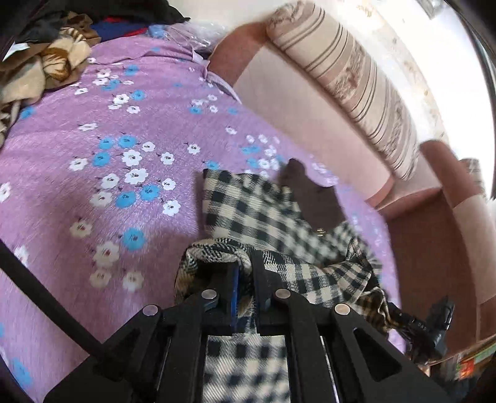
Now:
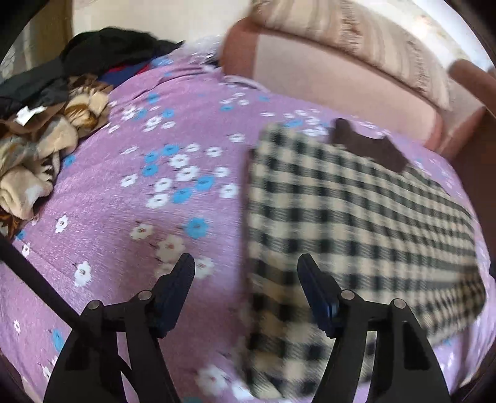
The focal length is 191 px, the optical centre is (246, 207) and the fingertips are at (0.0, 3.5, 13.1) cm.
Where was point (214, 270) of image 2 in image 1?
[143, 285]
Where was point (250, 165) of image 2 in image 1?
[197, 184]
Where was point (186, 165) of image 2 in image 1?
[136, 165]
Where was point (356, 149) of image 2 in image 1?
[300, 194]
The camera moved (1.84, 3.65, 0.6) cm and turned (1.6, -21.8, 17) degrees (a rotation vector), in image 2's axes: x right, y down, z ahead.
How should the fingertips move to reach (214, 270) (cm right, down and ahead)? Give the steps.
Same point in image 1: (143, 285)
Lens distortion: too large to triangulate
Depth by eye ≈ 15.5 cm
Right of the camera ≈ -2.7 cm
Down from the camera ≈ 5.4 cm
From the fingertips = (right, down, depth) - fingertips = (-2.7, 5.4, 15.5) - (0.0, 3.5, 13.1) = (-2.7, 1.9, 2.4) cm
Between the fingers? no
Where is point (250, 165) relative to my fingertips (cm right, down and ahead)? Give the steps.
Same point in image 1: (197, 184)
Lens distortion: small
Without the rotation = (197, 184) rotated by (-1.6, 21.8, -17) degrees = (266, 194)
Parallax in y = 194 - 165 = 29 px
Pixels from centre = 194 - 207 = -13 px
Depth = (focal length * move down - pixels from centre * move ahead) / parallax = (191 * 3.65 - (-13) * 0.6) / 29 = (697.15 - (-7.8)) / 29 = 704.95 / 29 = 24.3 cm
Right of the camera = (x - centre x) * depth / focal length = (250 - 246) * 24.3 / 191 = 0.5 cm
Down from the camera = (y - centre y) * depth / focal length = (165 - 207) * 24.3 / 191 = -5.3 cm
From the fingertips = (right, down, depth) - fingertips = (0.5, -5.3, 24.3) - (0.0, 3.5, 13.1) = (0.5, -8.8, 11.2) cm
Between the fingers? no
